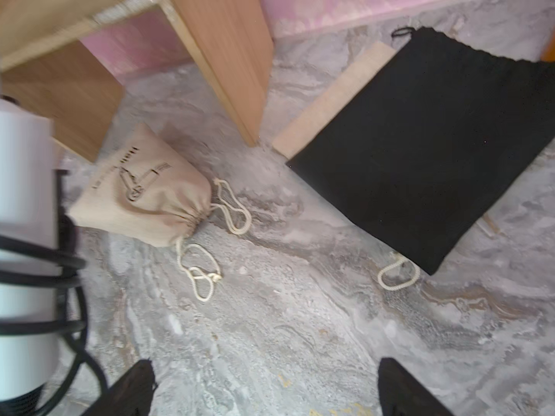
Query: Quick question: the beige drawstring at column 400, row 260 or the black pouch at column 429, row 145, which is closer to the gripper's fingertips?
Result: the beige drawstring
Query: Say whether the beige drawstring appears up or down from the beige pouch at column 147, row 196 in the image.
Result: down
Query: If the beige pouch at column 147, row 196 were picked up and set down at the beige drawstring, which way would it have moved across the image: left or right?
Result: right
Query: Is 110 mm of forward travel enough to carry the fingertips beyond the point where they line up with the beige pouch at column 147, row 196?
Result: nope
